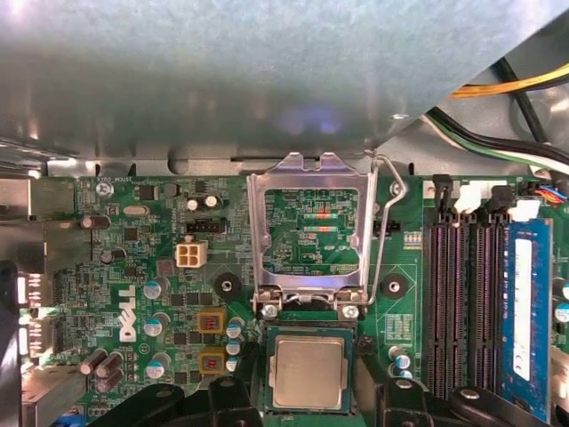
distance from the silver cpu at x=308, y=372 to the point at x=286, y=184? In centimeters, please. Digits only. 8.0
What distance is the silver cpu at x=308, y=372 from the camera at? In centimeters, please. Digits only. 14.9
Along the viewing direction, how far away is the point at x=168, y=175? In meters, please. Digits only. 0.159
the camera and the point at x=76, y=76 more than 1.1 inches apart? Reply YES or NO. YES
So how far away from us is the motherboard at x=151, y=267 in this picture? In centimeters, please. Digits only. 16.0
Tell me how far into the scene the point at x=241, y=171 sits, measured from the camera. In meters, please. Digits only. 0.163
